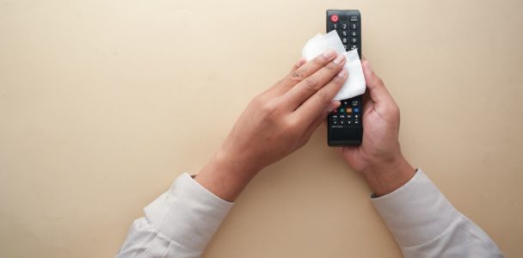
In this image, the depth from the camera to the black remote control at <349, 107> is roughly 0.580 metres.
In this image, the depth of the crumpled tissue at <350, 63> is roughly 0.570 metres.
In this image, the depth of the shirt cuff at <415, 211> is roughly 0.570 metres.
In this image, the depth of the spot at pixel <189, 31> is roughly 0.625 metres.
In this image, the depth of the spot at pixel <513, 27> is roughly 0.636 metres.
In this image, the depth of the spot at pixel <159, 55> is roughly 0.627 metres.
